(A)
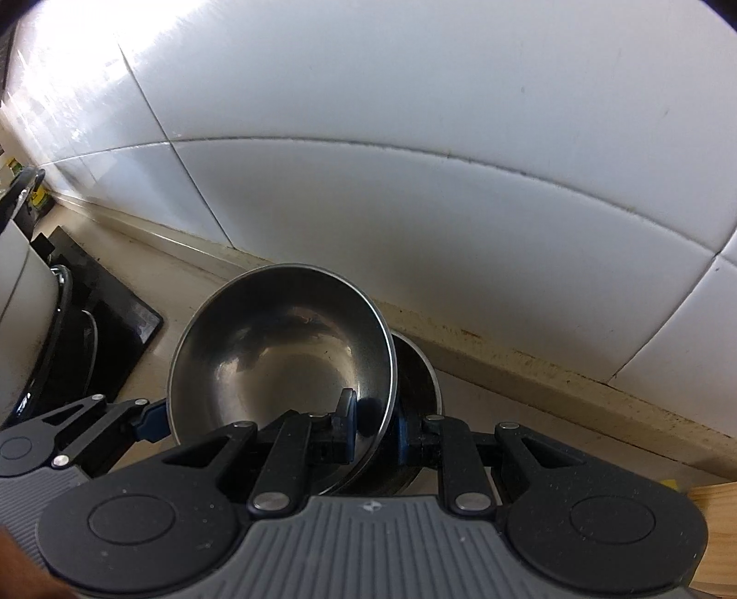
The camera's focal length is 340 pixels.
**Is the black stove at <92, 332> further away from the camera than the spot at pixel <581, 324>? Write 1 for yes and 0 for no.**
1

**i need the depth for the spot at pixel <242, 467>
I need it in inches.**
2.9

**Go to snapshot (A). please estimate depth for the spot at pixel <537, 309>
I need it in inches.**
6.3

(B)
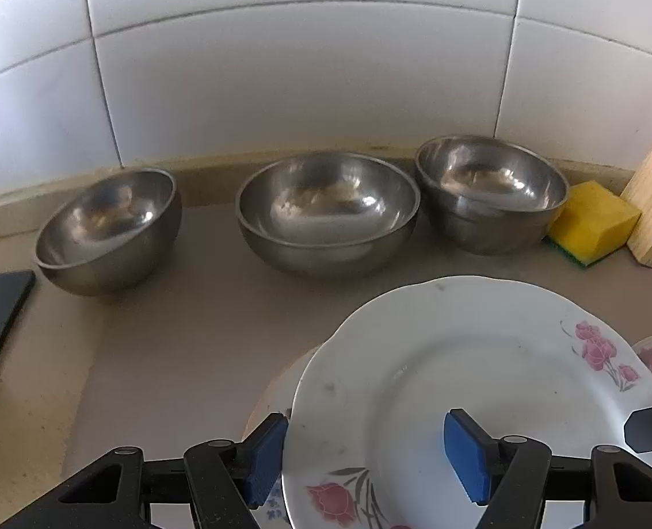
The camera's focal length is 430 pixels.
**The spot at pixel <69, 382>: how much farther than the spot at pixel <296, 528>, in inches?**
4.6

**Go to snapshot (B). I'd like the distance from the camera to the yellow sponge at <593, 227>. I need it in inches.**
10.6

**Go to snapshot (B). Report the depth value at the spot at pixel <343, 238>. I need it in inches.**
11.0

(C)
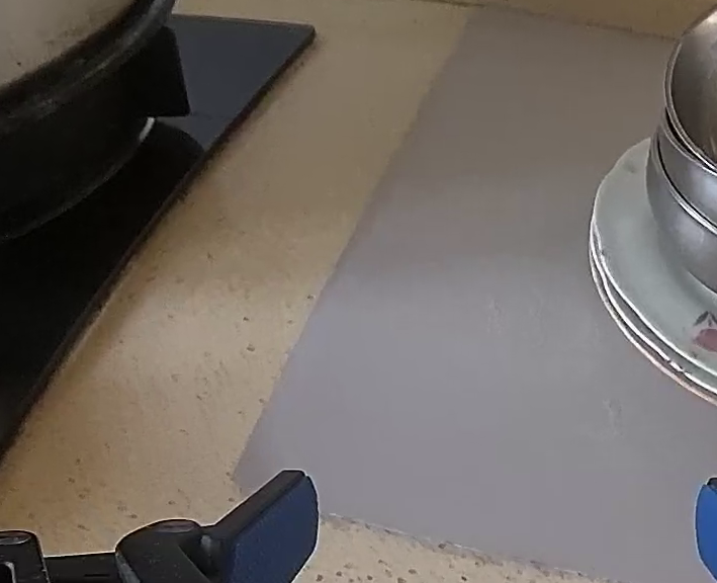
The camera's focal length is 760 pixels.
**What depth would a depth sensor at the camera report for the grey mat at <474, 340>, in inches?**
9.9

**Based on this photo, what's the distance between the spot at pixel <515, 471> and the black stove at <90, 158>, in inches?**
8.3

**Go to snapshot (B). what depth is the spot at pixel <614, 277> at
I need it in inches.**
11.0

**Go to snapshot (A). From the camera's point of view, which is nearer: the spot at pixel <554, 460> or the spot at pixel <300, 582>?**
spot at pixel <300, 582>

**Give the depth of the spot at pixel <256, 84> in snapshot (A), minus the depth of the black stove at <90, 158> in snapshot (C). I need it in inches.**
-7.0

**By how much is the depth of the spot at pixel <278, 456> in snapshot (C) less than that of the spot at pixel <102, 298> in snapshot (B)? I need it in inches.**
2.2

